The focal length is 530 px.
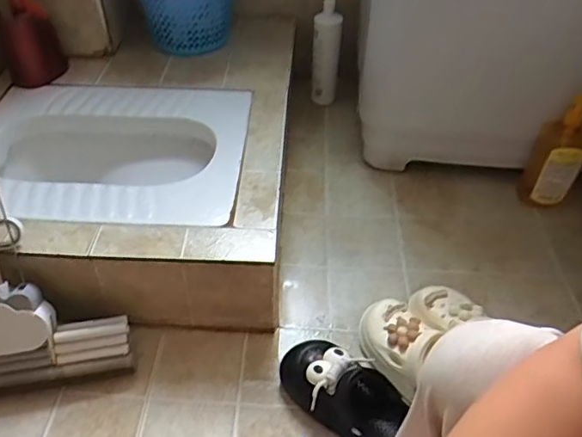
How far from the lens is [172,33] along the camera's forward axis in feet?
4.227

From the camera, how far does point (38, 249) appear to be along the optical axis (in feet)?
2.745

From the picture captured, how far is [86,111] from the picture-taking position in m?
1.149

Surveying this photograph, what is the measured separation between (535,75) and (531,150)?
256 millimetres

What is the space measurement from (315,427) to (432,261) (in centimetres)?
40.6

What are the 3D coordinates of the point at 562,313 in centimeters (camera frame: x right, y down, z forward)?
(46.9, 16.5, 94.4)

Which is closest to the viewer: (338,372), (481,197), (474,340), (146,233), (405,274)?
(474,340)

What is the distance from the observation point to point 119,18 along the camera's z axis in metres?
1.307

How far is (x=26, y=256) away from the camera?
0.828 metres

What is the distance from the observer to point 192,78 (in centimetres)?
129.5

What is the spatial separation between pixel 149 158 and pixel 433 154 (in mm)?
633

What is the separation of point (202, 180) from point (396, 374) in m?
0.485

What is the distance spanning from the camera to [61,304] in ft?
2.965

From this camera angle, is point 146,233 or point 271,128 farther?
point 271,128

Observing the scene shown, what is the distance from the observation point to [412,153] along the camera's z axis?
118.9 centimetres

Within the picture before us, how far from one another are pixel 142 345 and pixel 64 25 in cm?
87.1

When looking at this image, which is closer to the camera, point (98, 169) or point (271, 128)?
point (271, 128)

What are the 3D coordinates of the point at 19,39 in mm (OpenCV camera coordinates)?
(-631, -417, 1183)

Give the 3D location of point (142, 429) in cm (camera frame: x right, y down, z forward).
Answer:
(-23.5, 33.3, 81.6)

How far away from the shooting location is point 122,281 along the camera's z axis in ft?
2.869

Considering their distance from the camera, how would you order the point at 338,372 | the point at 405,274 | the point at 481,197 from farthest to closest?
the point at 481,197 > the point at 405,274 > the point at 338,372

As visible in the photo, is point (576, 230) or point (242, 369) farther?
point (576, 230)

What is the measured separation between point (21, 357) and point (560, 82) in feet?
3.297
